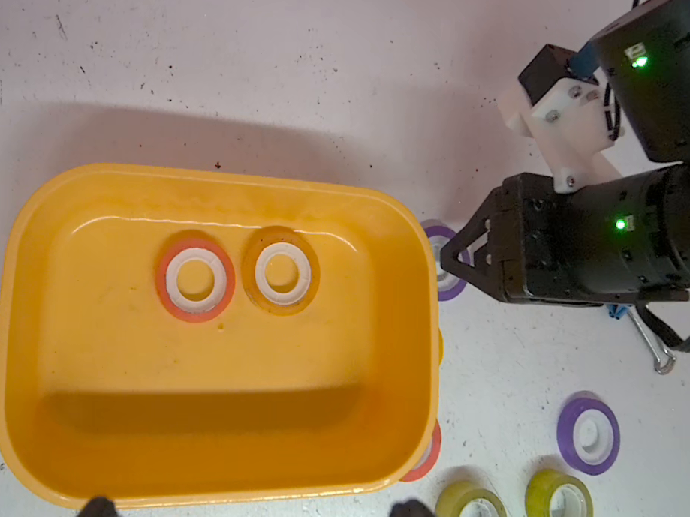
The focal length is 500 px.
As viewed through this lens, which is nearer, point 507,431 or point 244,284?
point 244,284

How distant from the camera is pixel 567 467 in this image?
439 millimetres

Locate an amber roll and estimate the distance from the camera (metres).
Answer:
[281, 271], 0.347 metres

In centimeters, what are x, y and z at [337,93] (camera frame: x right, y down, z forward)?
(-0.8, -11.6, 38.0)

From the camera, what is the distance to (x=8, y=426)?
0.22m

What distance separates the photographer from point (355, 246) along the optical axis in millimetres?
372

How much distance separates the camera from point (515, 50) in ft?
1.50

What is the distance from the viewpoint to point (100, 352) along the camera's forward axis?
0.29 m

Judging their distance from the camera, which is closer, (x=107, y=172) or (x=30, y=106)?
(x=107, y=172)

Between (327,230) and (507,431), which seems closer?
(327,230)

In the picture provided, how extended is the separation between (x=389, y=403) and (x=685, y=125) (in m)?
0.22

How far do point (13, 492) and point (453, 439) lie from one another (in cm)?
29.9

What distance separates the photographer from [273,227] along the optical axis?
13.68 inches

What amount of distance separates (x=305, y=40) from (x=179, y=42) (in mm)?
94

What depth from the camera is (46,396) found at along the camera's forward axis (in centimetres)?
27.6

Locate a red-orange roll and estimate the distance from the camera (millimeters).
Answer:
(194,278), 322 millimeters

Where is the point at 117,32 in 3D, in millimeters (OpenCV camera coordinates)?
(-153, -143, 314)

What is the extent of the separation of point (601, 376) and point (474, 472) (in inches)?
5.44

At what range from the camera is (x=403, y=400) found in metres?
0.35
